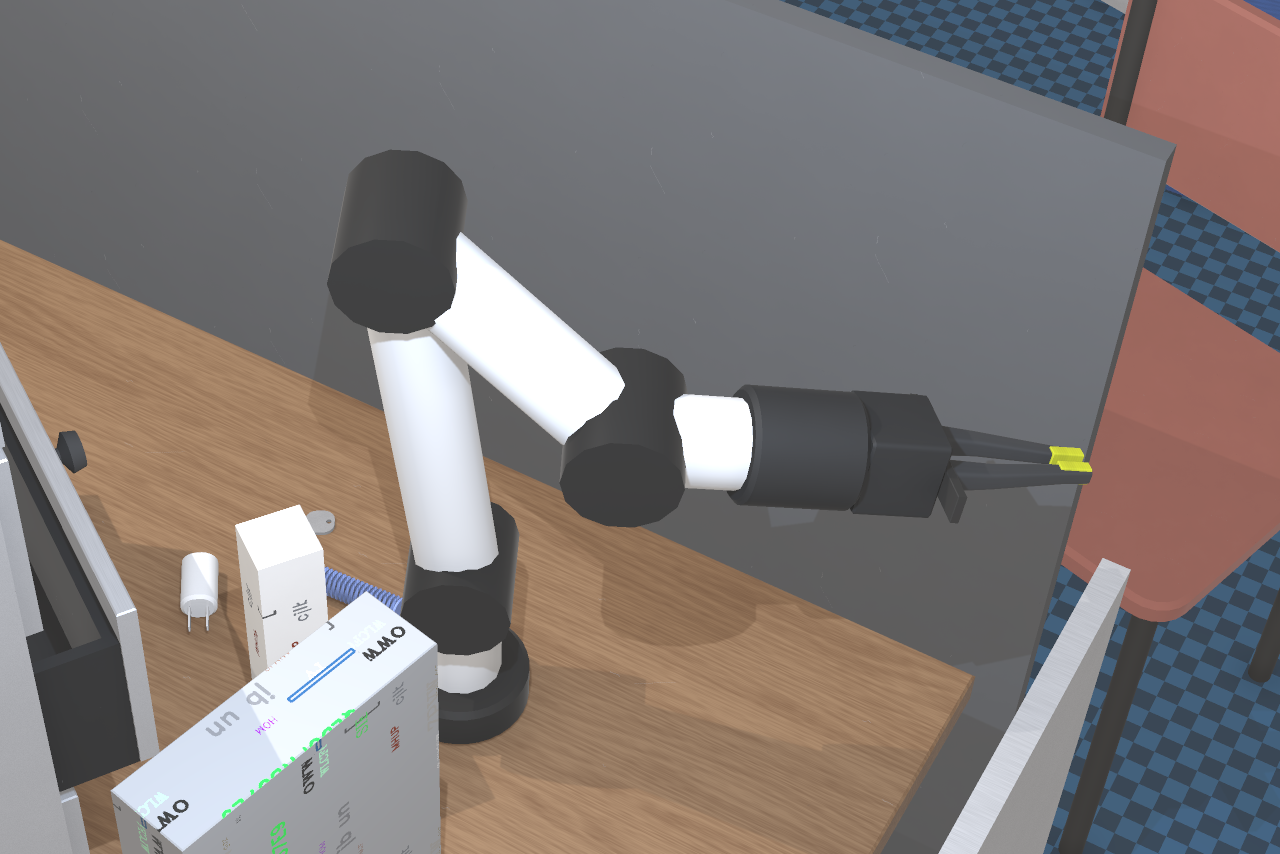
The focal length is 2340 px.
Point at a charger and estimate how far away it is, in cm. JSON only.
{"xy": [199, 586], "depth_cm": 167.0}
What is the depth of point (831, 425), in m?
1.379
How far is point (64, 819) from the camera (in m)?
1.394
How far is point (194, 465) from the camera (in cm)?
178.4
